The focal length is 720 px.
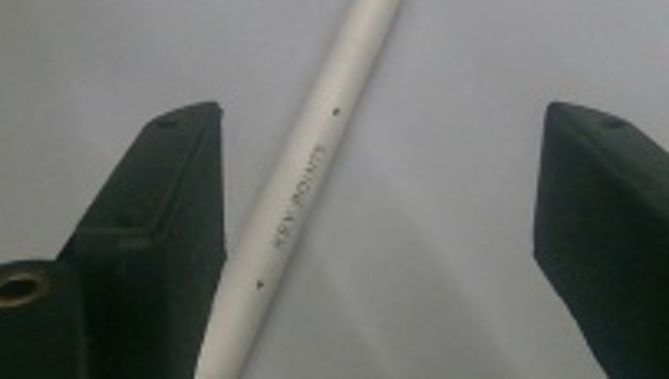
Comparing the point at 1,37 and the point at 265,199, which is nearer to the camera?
the point at 265,199

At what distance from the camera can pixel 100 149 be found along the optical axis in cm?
19.6

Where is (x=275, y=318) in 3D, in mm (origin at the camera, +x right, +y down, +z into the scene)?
(-15, 30, 176)

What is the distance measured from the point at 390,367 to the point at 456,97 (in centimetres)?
7.3

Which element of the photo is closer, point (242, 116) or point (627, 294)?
point (627, 294)

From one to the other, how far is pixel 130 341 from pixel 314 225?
115 millimetres

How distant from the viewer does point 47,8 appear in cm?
21.6

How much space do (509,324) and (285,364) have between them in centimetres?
5.3

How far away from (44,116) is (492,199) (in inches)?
4.98

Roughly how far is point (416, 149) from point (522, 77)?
36 mm

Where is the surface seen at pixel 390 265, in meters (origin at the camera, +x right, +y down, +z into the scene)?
(0.013, 0.018, 0.179)

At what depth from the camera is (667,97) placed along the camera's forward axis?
0.19 metres

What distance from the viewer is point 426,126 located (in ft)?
0.63

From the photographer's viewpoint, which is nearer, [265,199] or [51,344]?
[51,344]

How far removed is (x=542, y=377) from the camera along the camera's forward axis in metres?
0.17

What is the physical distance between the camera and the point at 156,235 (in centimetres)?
7.0

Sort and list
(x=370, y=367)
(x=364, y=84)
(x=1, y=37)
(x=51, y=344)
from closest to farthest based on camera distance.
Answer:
(x=51, y=344)
(x=370, y=367)
(x=364, y=84)
(x=1, y=37)

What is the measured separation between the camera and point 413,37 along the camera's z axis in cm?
20.2

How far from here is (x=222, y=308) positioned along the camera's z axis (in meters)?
0.17

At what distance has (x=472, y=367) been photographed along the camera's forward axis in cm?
16.9

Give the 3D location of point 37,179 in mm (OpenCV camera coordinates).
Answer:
(-82, -3, 195)

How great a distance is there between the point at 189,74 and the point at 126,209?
0.14 m

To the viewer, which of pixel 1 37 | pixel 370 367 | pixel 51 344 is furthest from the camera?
pixel 1 37
